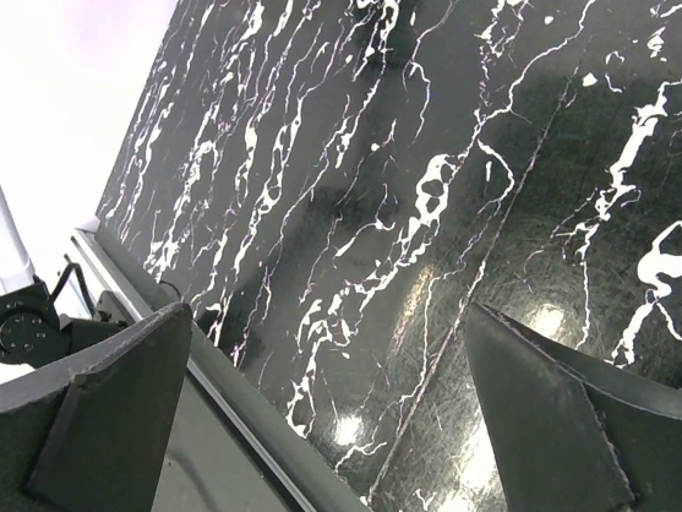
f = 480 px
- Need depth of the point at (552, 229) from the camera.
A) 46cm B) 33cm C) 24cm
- C)
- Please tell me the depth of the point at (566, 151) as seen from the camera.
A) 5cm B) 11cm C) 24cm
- C)
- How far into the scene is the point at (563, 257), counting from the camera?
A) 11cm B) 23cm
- B)
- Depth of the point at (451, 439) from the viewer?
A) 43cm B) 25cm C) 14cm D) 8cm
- B)
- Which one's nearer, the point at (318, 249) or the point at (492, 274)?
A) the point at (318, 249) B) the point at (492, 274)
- B)
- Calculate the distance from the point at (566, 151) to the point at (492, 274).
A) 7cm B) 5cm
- A)
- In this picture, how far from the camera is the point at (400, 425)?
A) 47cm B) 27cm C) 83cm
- B)
